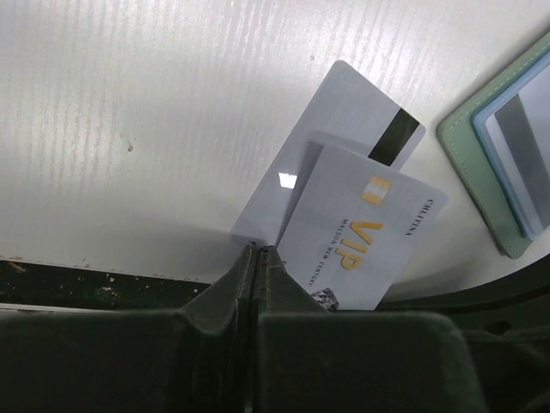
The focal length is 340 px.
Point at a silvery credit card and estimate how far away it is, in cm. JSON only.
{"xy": [362, 217], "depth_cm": 14.2}
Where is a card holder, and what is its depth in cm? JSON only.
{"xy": [461, 144], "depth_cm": 15.0}
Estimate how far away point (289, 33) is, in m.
0.12
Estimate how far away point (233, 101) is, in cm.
12.3
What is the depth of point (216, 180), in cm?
13.3
